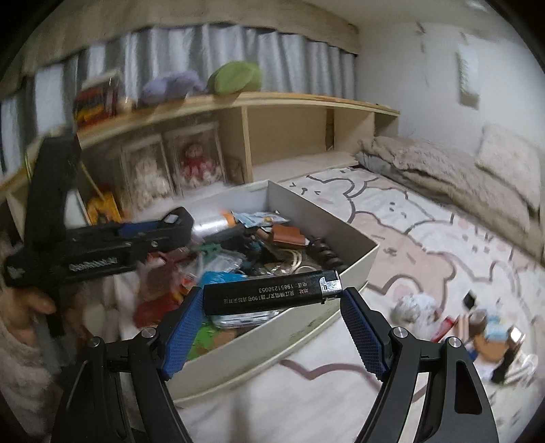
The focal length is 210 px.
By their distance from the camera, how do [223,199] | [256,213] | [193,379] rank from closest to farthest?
[193,379]
[223,199]
[256,213]

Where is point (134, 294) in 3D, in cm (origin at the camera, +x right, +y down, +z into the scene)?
(-18.0, 7.6, 21.9)

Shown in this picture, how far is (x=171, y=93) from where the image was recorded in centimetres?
34.2

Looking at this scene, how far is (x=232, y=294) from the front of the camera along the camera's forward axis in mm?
110

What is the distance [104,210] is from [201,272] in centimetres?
39.7

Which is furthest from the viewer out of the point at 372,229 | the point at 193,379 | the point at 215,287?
the point at 372,229

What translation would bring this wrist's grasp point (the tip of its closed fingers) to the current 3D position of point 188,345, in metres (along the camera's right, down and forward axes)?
(-0.041, 0.015, -0.047)

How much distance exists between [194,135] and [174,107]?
187 millimetres

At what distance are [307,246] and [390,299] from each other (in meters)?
0.19

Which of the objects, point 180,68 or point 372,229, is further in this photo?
point 180,68

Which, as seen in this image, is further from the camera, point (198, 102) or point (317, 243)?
point (198, 102)

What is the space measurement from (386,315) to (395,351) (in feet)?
0.92

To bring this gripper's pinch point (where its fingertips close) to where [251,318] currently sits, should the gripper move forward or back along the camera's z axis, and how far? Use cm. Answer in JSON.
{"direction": "forward", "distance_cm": 7.2}

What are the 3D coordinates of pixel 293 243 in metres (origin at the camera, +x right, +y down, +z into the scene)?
(0.025, 0.012, 0.277)

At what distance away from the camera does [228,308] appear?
106mm

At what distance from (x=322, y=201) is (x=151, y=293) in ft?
1.66

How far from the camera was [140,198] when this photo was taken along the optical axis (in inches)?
19.01

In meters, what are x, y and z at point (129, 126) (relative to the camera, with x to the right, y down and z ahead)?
(-0.321, -0.239, 0.338)

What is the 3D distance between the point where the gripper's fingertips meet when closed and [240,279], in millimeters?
110

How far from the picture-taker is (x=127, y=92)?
1.501ft

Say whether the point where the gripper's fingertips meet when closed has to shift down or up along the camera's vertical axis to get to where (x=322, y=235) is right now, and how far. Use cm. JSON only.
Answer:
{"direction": "up", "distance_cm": 3.5}

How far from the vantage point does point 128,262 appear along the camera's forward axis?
11.2 centimetres

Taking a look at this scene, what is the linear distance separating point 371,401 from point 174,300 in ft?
0.87

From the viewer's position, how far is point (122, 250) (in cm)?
10.8

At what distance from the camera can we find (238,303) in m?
0.11

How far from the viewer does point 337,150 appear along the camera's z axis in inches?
42.62

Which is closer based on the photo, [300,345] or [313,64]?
[300,345]
